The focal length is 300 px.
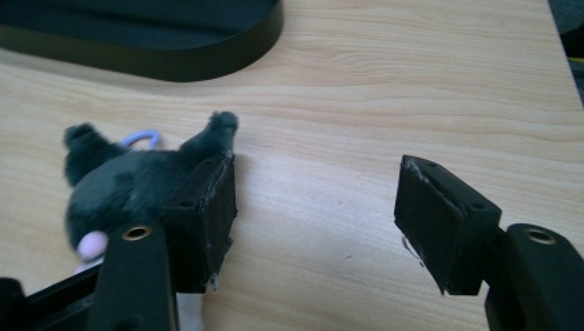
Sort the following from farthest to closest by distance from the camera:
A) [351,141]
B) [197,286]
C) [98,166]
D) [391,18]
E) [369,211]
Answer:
[391,18]
[351,141]
[369,211]
[98,166]
[197,286]

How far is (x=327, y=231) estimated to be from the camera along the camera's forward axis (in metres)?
0.165

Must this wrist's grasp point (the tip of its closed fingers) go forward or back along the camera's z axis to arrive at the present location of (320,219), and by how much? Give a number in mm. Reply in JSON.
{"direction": "forward", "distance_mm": 56}

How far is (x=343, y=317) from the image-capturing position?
0.468ft

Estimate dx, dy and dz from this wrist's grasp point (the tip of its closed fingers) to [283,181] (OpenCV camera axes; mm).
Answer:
(-14, 3, 70)

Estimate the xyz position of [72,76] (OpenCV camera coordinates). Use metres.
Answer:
(-0.176, -0.071, 0.238)

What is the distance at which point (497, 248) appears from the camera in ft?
0.226

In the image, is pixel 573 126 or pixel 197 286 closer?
pixel 197 286

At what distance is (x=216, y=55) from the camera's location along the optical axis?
21.6cm

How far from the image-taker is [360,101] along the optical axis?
0.215 meters

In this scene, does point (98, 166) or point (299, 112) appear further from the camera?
point (299, 112)

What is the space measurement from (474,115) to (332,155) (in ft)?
0.346

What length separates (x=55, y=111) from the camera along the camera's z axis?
0.219m

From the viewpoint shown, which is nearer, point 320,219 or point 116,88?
point 320,219

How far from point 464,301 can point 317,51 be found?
19.9cm

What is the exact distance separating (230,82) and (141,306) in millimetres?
200

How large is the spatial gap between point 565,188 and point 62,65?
370mm

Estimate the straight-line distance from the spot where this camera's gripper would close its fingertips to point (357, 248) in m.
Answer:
0.066

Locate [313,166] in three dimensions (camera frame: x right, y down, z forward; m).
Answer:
(0.014, 0.001, 0.188)

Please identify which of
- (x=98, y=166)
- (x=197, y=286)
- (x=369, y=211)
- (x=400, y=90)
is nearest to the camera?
(x=197, y=286)

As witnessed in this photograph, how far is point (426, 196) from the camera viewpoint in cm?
8.5

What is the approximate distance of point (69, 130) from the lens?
0.159 metres

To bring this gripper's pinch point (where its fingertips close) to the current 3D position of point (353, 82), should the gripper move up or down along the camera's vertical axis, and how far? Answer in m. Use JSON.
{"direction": "up", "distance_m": 0.069}

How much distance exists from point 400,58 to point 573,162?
0.133 metres

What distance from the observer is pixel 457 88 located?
220 mm

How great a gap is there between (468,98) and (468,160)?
0.055 metres

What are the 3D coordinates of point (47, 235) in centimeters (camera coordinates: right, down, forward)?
(-13.8, 4.0, 16.8)
